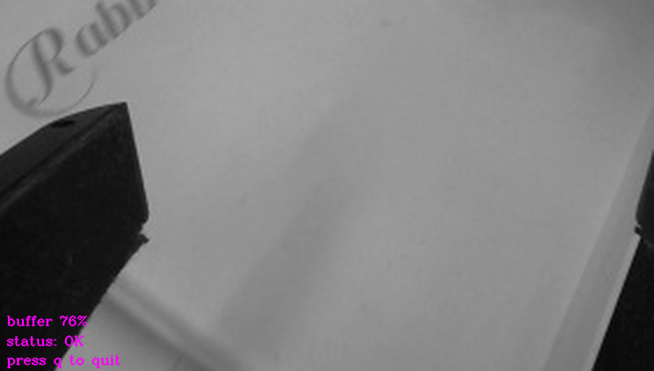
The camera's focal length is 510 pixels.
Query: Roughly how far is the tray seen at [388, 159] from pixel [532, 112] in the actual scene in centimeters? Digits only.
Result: 7.3
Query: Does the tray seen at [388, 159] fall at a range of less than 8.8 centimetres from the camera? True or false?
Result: false
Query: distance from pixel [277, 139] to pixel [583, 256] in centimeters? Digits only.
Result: 12.8
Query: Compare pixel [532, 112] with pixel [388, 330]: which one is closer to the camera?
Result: pixel [388, 330]
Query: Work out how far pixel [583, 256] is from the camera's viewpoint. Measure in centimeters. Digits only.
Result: 19.4
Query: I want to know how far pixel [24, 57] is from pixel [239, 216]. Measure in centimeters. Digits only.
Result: 9.9
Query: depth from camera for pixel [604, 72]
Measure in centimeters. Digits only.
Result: 23.4
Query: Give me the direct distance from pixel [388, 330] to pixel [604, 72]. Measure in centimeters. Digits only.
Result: 16.6
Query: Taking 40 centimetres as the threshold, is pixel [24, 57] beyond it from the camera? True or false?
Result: false
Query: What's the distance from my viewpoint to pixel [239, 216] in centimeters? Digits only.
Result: 17.8
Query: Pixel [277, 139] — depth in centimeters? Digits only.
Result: 19.1
